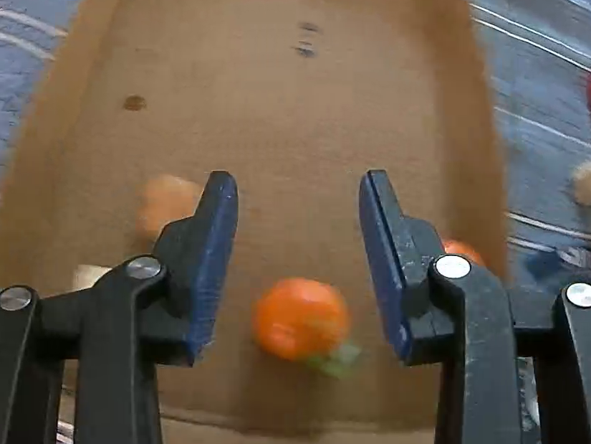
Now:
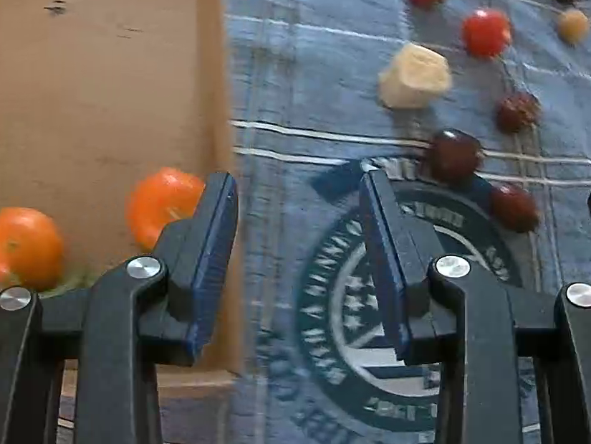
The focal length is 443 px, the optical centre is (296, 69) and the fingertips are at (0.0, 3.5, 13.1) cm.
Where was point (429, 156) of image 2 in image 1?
out of view
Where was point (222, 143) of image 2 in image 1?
[493, 230]
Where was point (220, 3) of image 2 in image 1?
[486, 91]
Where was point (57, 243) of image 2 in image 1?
[343, 323]
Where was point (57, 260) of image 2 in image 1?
[341, 341]
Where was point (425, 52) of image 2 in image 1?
out of view
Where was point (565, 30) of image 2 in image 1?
out of view
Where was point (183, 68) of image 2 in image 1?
[433, 142]
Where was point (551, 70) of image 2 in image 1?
out of view
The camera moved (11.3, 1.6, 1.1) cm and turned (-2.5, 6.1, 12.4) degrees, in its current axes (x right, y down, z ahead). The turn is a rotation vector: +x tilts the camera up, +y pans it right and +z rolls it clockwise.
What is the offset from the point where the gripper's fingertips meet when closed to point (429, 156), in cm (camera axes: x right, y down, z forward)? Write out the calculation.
Match in image 1: out of view, so can't triangulate
Depth ≈ 21.3 cm
Right of the camera ≈ 6.7 cm
Down from the camera ≈ 4.4 cm
Offset = (right, down, depth) − fingertips = (6.7, 4.4, 21.3) − (0.0, 3.5, 13.1) = (6.7, 0.9, 8.2) cm
If I closed now, would that point be between the fingertips? no
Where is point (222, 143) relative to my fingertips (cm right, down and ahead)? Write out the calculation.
Match in image 1: (493, 230)
Lens distortion: too large to triangulate
Depth ≈ 18.1 cm
Right of the camera = (x − centre x) × depth / focal length = (222 − 296) × 18.1 / 443 = -3.0 cm
Down from the camera = (y − centre y) × depth / focal length = (143 − 69) × 18.1 / 443 = 3.0 cm
Offset = (right, down, depth) − fingertips = (-3.0, 3.0, 18.1) − (0.0, 3.5, 13.1) = (-3.0, -0.5, 5.0) cm
If I closed now, would that point be between the fingertips? no
